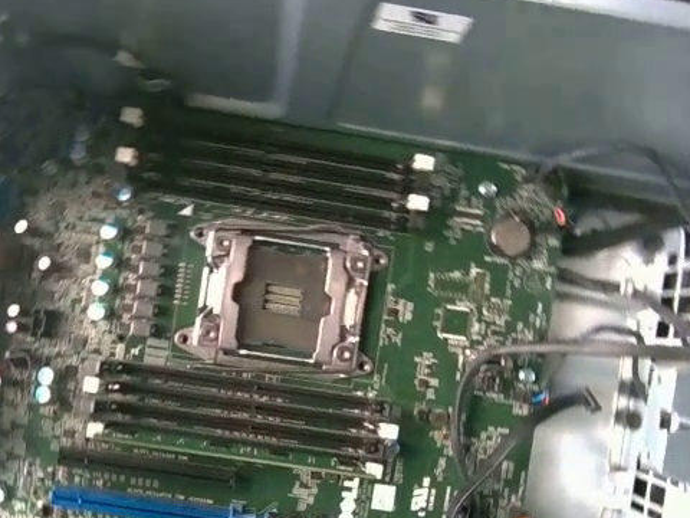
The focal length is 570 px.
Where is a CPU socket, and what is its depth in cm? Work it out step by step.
Position in the image: (283, 291)
Opposite edges: (202, 288), (365, 310)
Span in the image = √((365 - 202)² + (310 - 288)²) = 164 px
Physical span ≈ 8.5 cm
Distance = focal length · physical span / span in the image = 570 · 8.5 / 164 = 29.5 cm
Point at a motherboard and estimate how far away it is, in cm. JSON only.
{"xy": [245, 310], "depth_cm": 29.6}
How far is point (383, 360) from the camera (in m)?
0.301
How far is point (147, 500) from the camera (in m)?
0.295
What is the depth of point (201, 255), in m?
0.299
